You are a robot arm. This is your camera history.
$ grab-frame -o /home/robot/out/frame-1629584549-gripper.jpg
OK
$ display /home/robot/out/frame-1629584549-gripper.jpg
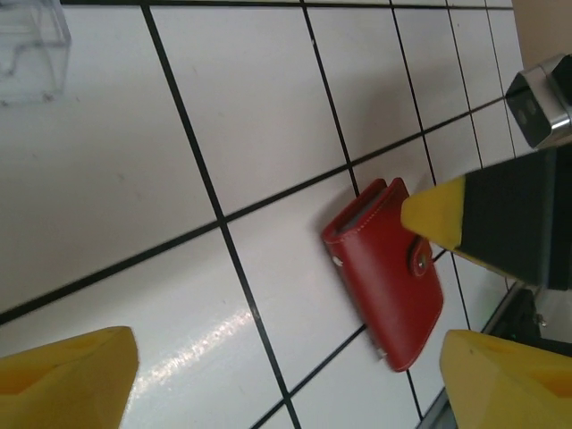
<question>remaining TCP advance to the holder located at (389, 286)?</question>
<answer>approx. 103 millimetres</answer>
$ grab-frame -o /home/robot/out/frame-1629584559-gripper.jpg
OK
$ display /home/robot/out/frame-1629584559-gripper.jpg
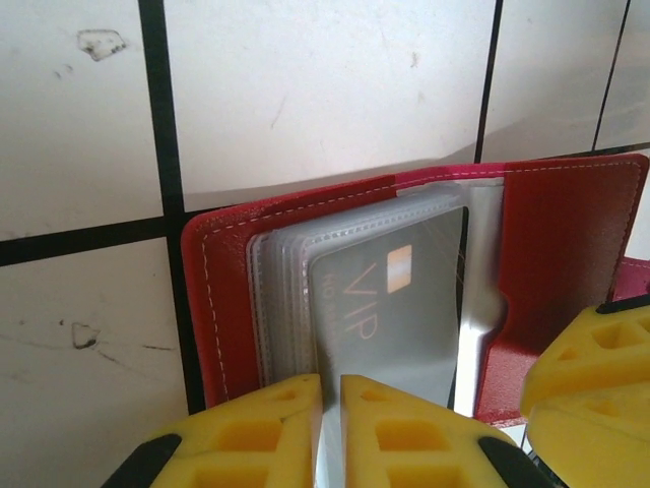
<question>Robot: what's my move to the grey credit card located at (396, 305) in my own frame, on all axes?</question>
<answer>right: 17 millimetres; up: 14 millimetres; forward: 16 millimetres</answer>
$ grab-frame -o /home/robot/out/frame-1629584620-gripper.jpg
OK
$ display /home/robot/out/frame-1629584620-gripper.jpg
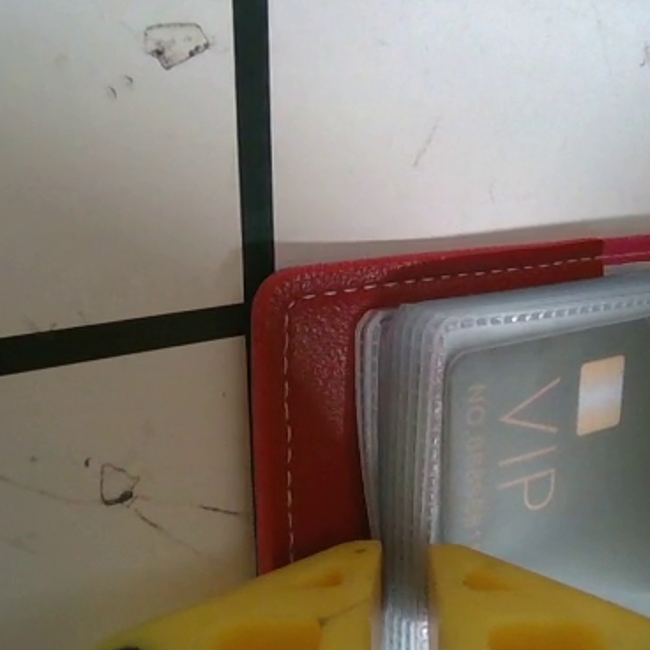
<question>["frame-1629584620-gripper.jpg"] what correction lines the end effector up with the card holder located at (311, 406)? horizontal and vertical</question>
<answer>left: 12 millimetres; up: 25 millimetres</answer>
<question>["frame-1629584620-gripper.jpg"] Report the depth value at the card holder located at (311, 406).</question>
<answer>approx. 86 millimetres</answer>
